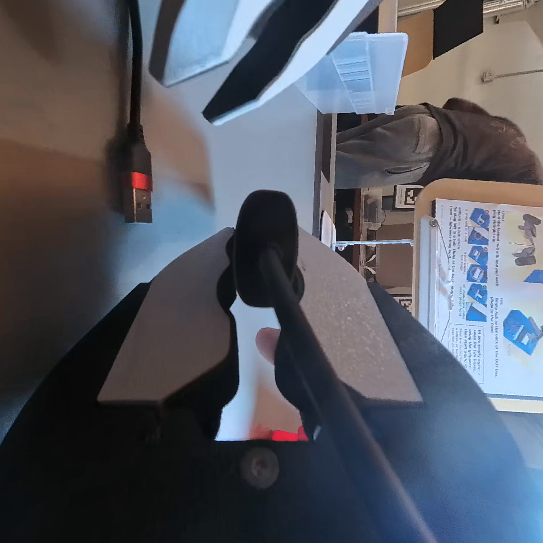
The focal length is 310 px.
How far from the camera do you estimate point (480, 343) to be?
18.71 inches

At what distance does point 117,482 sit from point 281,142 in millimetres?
283

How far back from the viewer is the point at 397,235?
68.91 inches

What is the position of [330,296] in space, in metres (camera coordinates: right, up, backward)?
(0.017, -0.006, -0.091)

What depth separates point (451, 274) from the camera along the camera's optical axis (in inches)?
18.66

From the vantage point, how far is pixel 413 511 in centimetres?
4.8

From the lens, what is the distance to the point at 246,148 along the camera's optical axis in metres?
0.21

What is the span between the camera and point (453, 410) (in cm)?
6.5

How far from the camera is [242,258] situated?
0.244 feet

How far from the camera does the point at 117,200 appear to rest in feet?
0.36

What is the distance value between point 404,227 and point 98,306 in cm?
183.5

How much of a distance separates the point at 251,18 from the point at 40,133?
0.07 metres

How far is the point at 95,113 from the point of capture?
0.10 m

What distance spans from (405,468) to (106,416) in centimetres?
5.5

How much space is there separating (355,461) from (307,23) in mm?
127

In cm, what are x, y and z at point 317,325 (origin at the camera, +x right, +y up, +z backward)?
(1.2, -1.3, -8.1)

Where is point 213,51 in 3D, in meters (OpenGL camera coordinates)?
(-0.016, 0.060, -0.079)
